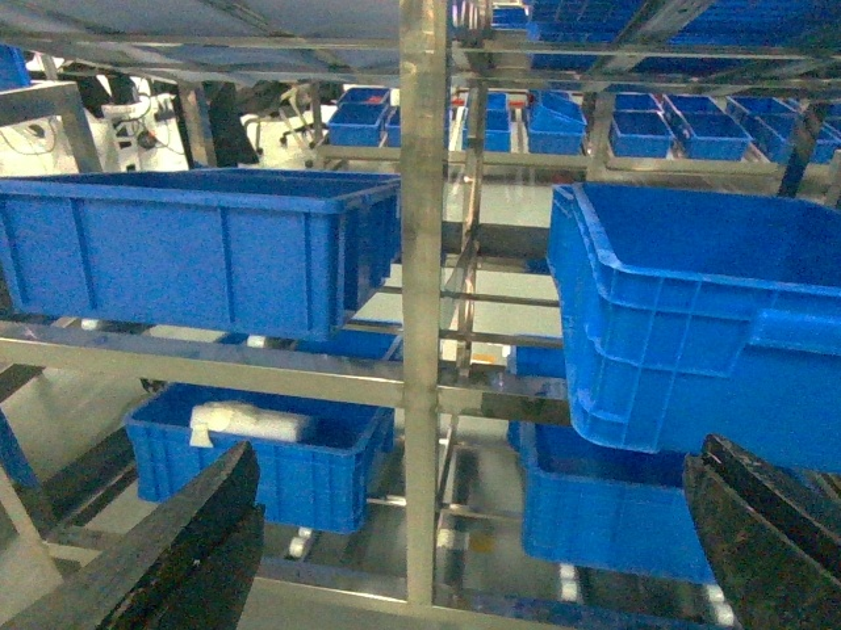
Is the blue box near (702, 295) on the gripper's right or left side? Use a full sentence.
The side of the gripper that the blue box near (702, 295) is on is the right.
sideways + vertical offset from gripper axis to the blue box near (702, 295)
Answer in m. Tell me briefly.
Go 0.188 meters right and 0.106 meters down.
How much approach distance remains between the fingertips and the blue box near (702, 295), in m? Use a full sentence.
Counting only the direction the gripper points, the blue box near (702, 295) is ahead of the jaw tips by 0.267 meters.
